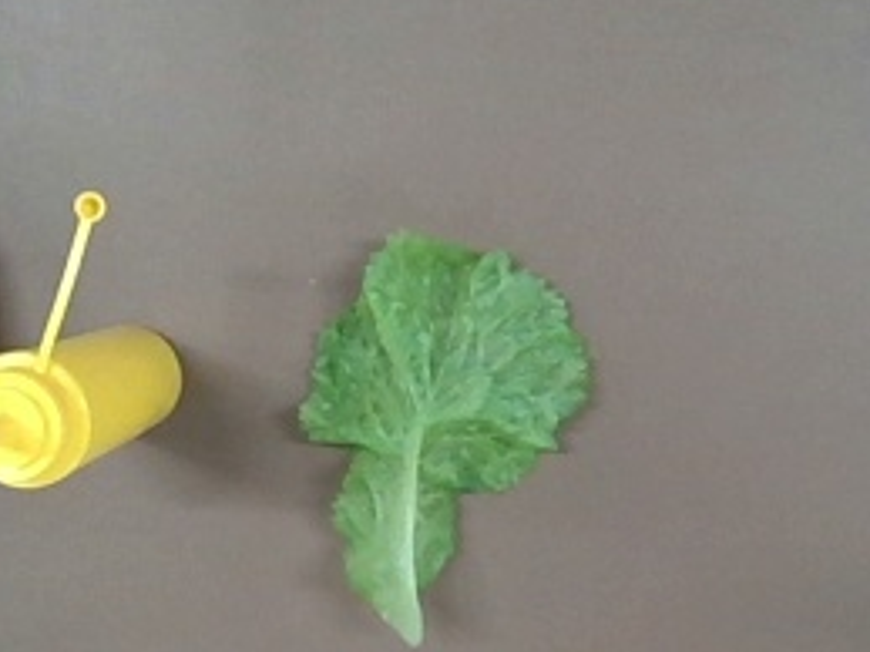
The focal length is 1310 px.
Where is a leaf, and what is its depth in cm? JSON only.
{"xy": [455, 374], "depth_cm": 56.0}
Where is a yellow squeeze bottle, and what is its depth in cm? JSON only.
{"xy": [52, 408], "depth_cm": 43.5}
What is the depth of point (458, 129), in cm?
56.4
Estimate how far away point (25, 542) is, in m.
0.60
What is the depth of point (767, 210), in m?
0.57
